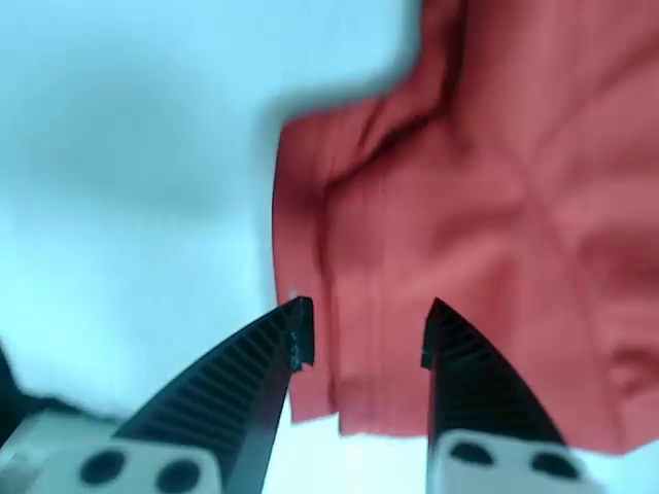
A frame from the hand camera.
For this image, is the point at column 125, row 235 less than 25 cm away from the camera? (Y/N)
Y
Estimate how far from the lens the point at column 21, row 385 is. (in cm)
17.4
For this image, determine the depth of the point at column 57, row 291. (in cm)
16.1
What depth does the camera see the point at column 34, row 190 at in cm?
14.9
Has the red shirt located at column 484, row 206 got more than 20 cm of space between it and the camera? (Y/N)
N
Give me the direct distance from the red shirt located at column 484, row 206 to the point at column 125, row 235. (in cm)
11.9
Quick one: the point at column 371, row 69 or the point at column 62, row 278, which is farther out from the camera?
point at column 62, row 278
